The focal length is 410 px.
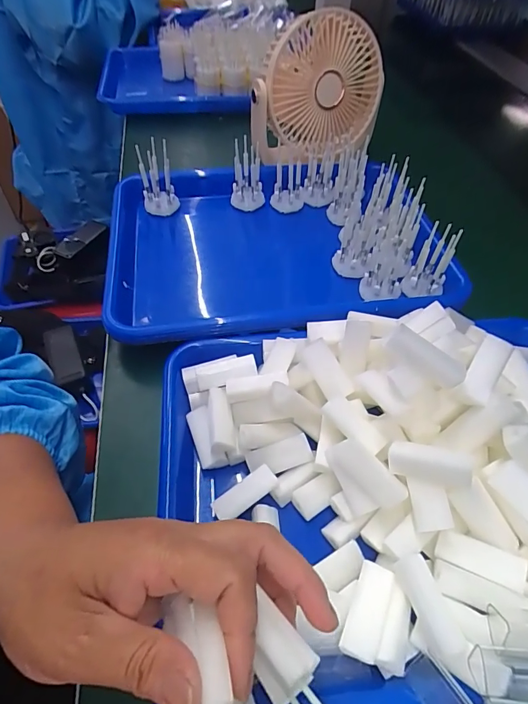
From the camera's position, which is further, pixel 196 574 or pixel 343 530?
pixel 343 530

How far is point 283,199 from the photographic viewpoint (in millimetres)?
477

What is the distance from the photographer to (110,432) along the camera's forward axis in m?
0.361

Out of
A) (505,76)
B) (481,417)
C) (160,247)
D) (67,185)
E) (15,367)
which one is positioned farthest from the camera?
(505,76)

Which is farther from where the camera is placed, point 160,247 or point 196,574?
point 160,247

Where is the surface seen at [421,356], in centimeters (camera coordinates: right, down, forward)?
(9.3, 0.3, 24.5)

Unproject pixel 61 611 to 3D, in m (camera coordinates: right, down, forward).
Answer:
(-0.075, 0.095, 0.152)

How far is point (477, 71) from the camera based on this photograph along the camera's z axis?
1.060 meters

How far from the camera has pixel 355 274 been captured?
41.8 cm

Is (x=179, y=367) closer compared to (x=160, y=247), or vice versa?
(x=179, y=367)

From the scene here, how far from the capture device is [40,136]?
35.09 inches

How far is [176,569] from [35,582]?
2.19 inches

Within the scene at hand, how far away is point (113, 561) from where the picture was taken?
160 mm

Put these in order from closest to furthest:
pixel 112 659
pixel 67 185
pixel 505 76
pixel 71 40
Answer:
pixel 112 659 → pixel 71 40 → pixel 67 185 → pixel 505 76

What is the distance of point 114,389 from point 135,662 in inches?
9.52

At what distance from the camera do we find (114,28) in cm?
75.9

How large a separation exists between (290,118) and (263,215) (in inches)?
4.57

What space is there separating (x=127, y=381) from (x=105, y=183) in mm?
843

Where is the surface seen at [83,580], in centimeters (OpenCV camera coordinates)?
(-6.8, 8.6, 15.6)

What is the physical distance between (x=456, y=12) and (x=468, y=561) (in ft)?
3.848

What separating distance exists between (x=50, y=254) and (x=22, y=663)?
0.888 metres

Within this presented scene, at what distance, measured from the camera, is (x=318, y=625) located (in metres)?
0.175

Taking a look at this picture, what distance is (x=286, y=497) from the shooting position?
0.278 meters
